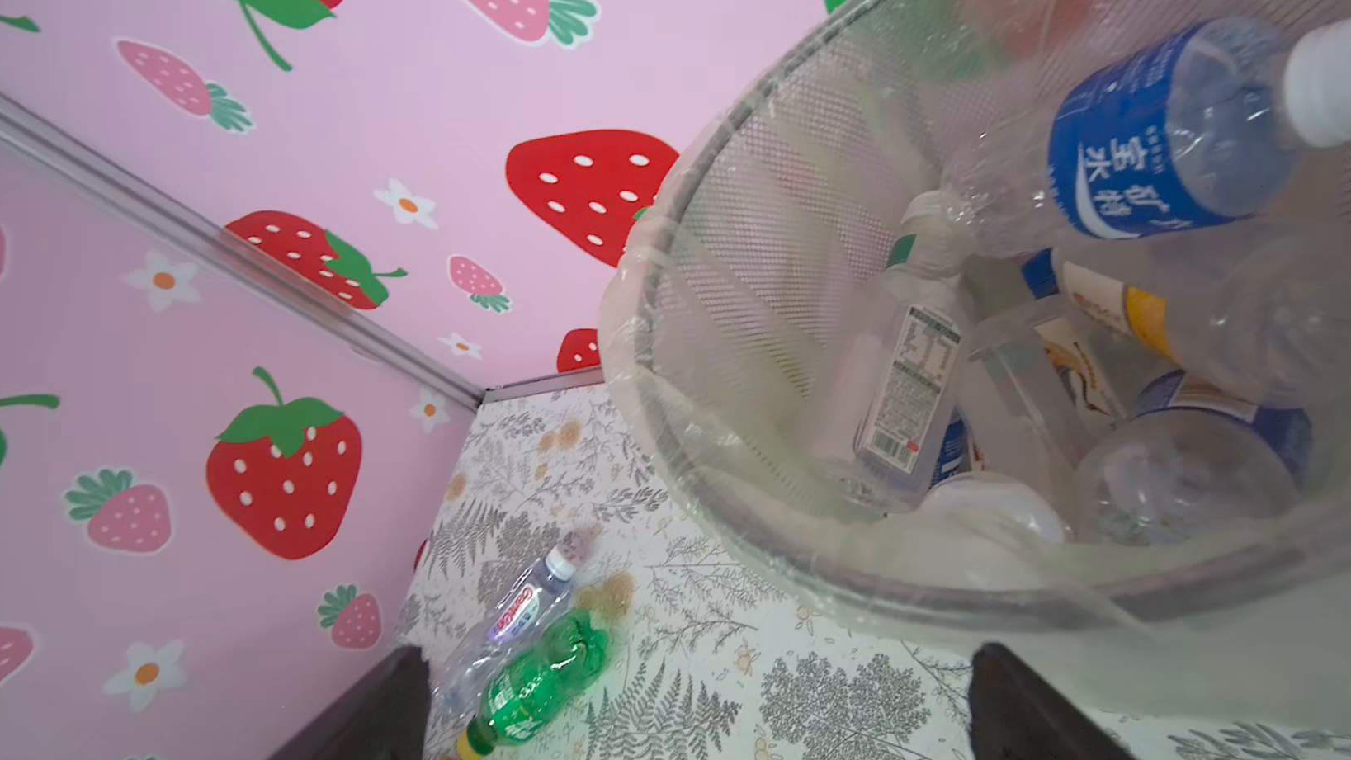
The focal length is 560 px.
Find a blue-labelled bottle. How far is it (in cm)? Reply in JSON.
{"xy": [1173, 143], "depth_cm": 18.2}
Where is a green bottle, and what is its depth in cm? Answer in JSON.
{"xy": [545, 677], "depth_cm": 48.0}
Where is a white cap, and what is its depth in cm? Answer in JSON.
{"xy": [1343, 106], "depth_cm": 15.6}
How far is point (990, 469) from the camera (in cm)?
26.7
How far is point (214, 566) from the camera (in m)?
0.631
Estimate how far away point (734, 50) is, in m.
0.367
